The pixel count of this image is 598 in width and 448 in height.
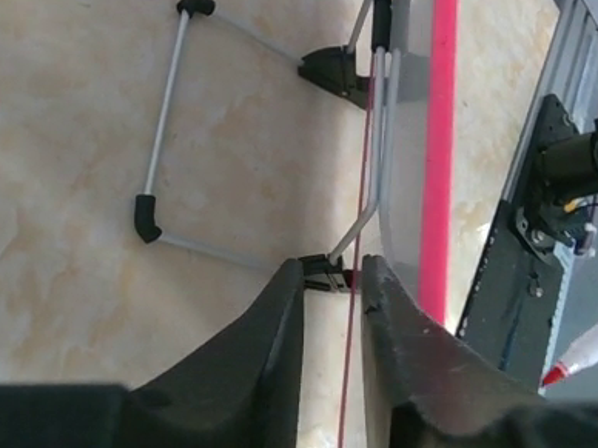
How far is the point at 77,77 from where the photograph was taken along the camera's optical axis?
351 mm

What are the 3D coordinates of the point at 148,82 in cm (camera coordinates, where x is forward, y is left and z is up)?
(38.0, 8.5, 8.1)

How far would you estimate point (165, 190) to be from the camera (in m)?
0.377

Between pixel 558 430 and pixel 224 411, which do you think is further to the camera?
pixel 224 411

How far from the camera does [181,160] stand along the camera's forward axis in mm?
386

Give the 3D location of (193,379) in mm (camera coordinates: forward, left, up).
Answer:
(84, 13, -19)

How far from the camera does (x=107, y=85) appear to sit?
36.2 cm

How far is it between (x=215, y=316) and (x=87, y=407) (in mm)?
351

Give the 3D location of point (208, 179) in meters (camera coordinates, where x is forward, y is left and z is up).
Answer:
(0.398, 0.053, 0.027)

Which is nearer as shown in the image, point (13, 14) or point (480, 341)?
point (13, 14)

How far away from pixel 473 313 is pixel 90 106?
1.161 ft

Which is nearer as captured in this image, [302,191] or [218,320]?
[218,320]

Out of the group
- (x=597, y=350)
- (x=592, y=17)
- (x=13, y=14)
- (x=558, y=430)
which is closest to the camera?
(x=558, y=430)

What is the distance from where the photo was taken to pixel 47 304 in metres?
0.323

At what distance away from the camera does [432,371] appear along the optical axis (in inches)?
3.35

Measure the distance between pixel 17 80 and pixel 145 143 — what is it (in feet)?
0.240

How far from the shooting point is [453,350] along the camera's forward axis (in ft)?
0.306

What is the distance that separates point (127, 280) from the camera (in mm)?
352

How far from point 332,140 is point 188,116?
0.121 m

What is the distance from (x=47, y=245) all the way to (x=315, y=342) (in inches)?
7.14

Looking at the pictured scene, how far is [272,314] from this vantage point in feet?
0.357

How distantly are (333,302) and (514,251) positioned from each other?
9.50 inches

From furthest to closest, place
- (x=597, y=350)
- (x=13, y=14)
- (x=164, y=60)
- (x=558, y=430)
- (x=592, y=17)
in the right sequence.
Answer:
(x=592, y=17)
(x=164, y=60)
(x=13, y=14)
(x=597, y=350)
(x=558, y=430)
